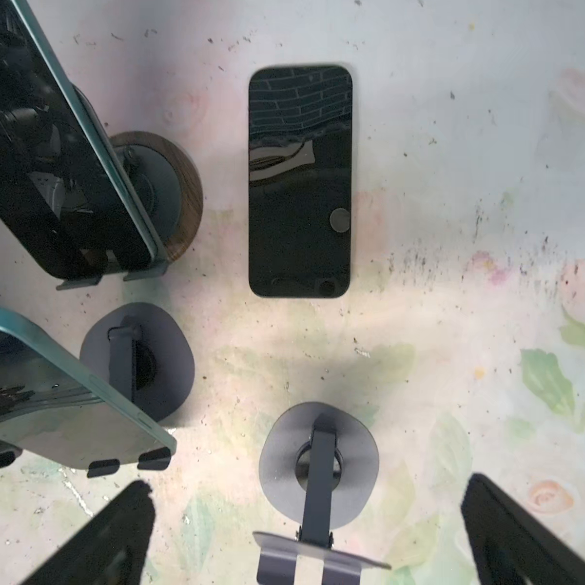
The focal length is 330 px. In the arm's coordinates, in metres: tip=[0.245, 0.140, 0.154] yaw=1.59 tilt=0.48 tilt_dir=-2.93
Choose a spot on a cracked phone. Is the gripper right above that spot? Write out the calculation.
Cracked phone: at (300, 98)
Where the gripper would land: (318, 380)
Offset right in the image ≈ -0.012 m
Offset up in the image ≈ 0.184 m
Image right, in the arm's axes = (cos(yaw), sin(yaw)) = (cos(1.59), sin(1.59)) = (-0.019, 1.000)
Image up, in the arm's axes = (-sin(yaw), cos(yaw)) = (-1.000, -0.019)
Move = offset right · image right + offset up · image up = -0.012 · (-0.019, 1.000) + 0.184 · (-1.000, -0.019) = (-0.184, -0.015) m
New position = tip + move = (0.245, 0.140) + (-0.184, -0.015) = (0.061, 0.125) m
Length of the move = √((-0.184)² + (-0.015)²) = 0.185 m
Lined up (within 0.02 m)? 0.185 ≥ 0.02, so no
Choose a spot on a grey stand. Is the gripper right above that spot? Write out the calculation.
Grey stand: at (349, 456)
Where the gripper would land: (318, 380)
Offset right in the image ≈ 0.022 m
Offset up in the image ≈ -0.050 m
Image right, in the arm's axes = (cos(yaw), sin(yaw)) = (cos(1.59), sin(1.59)) = (-0.019, 1.000)
Image up, in the arm's axes = (-sin(yaw), cos(yaw)) = (-1.000, -0.019)
Move = offset right · image right + offset up · image up = 0.022 · (-0.019, 1.000) + (-0.050) · (-1.000, -0.019) = (0.050, 0.023) m
New position = tip + move = (0.245, 0.140) + (0.050, 0.023) = (0.295, 0.163) m
Length of the move = √(0.050² + 0.023²) = 0.055 m
Lined up (within 0.02 m)? 0.055 ≥ 0.02, so no
